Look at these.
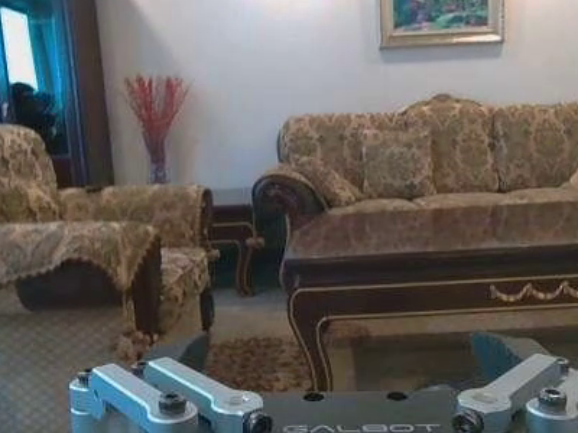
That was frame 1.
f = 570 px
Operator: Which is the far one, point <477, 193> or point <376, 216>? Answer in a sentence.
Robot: Point <477, 193> sits farther back.
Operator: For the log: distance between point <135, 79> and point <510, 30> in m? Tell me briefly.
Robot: Roughly 2.37m in a straight line.
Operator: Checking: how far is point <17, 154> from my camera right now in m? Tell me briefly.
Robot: Somewhere near 2.19m.
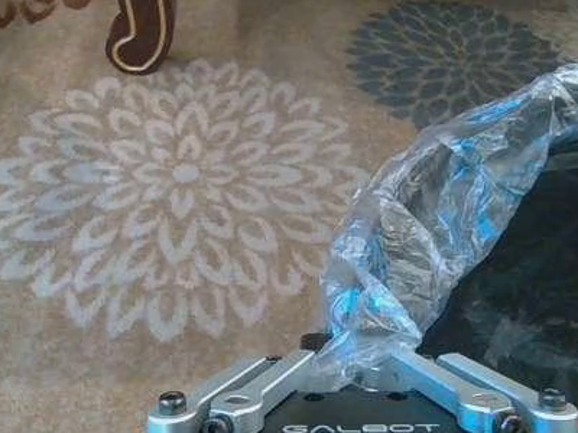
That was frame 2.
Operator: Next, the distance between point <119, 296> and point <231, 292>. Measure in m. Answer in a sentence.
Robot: It's about 0.12m.
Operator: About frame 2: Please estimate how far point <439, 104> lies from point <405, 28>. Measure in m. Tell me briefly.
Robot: Around 0.19m, point to point.
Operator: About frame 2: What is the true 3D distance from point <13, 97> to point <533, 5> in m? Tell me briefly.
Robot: Looks like 0.88m.
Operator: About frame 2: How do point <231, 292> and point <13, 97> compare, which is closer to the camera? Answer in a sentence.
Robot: Point <231, 292> is nearer.
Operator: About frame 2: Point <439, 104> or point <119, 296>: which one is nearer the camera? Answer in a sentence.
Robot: Pretty sure it's point <119, 296>.
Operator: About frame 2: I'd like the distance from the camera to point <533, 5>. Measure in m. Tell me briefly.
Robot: 1.02m from the camera.
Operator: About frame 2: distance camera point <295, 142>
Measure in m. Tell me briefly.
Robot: Looks like 0.75m.
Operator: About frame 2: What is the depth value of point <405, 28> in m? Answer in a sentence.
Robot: It's about 0.94m away.
